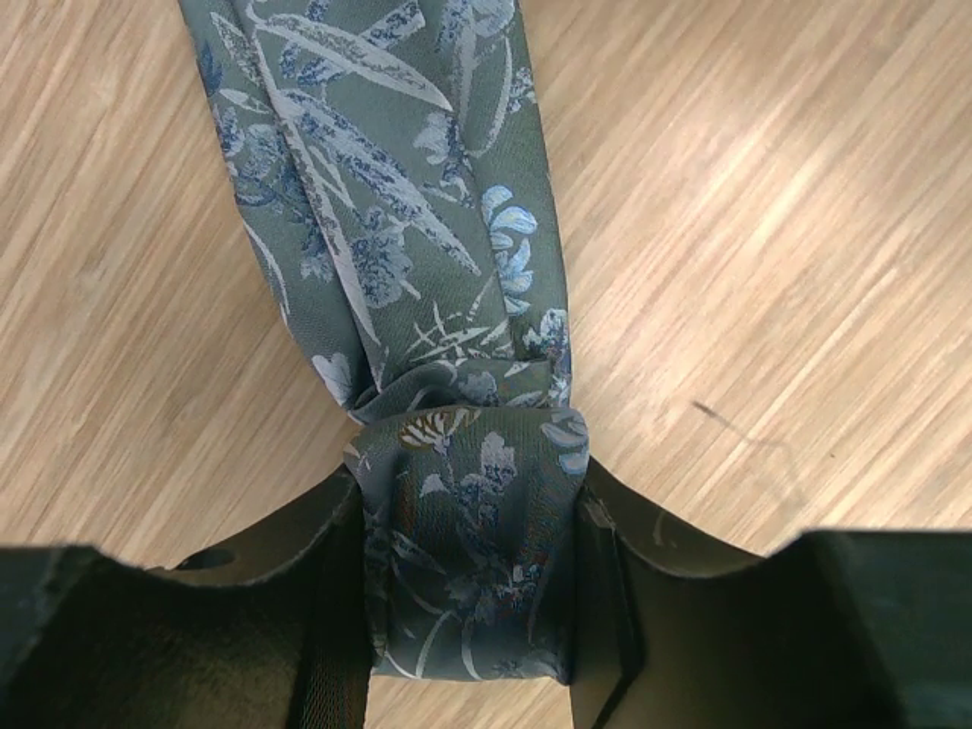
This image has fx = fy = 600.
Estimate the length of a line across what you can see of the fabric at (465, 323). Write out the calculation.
True size ≈ 5.9 cm
Opposite edges: (305, 352), (565, 305)
Size in pixels = √((565 - 305)² + (352 - 305)²) = 264 px
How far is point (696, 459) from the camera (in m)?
0.153
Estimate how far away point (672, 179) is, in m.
0.135
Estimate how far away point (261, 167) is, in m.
0.126
